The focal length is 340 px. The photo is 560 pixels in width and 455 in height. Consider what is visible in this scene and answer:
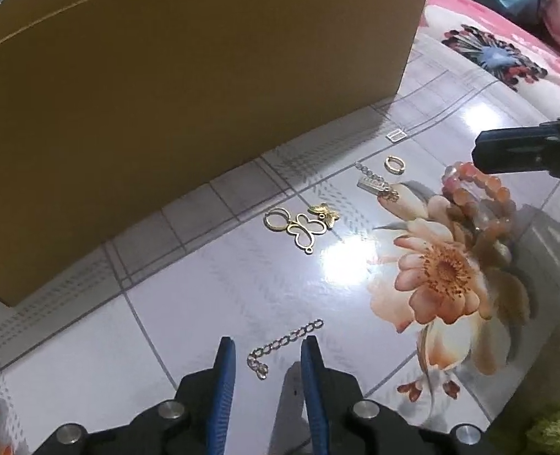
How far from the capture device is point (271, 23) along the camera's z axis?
4.84 inches

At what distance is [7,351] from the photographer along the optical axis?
0.115 m

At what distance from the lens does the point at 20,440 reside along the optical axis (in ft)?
0.303

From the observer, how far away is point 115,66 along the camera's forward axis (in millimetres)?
94

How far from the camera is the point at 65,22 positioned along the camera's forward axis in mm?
70

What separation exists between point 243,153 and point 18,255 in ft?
0.405

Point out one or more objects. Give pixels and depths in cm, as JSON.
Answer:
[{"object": "glossy tabletop", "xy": [344, 261], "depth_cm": 15.4}]

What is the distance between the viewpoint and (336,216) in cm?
16.8

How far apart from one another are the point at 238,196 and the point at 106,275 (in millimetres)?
77

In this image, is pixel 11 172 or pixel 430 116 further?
pixel 430 116

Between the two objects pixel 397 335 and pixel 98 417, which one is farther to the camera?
pixel 397 335

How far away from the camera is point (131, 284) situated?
14.1 cm

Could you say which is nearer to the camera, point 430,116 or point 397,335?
point 397,335

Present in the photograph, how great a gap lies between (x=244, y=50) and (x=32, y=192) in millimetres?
101

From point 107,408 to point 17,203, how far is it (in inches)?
3.50

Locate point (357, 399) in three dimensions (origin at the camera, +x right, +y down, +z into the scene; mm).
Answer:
(21, 46, 80)

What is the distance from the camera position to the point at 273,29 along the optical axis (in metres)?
0.127

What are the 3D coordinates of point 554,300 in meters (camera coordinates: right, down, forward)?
(0.162, 0.037, 0.146)
